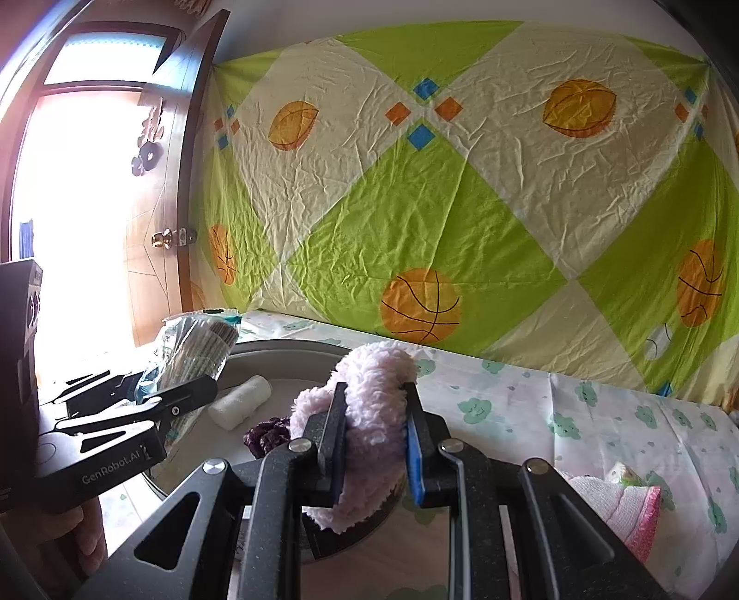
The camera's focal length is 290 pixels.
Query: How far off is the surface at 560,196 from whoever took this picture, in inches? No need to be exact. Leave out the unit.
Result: 13
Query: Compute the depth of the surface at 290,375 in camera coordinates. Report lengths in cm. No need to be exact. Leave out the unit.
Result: 37
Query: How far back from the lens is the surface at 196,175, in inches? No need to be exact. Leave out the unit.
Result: 27
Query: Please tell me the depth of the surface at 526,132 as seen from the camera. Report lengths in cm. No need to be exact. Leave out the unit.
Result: 32
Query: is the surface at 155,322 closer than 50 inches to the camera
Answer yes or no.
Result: Yes
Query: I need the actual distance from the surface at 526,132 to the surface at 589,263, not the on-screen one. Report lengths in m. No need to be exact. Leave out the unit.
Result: 0.22
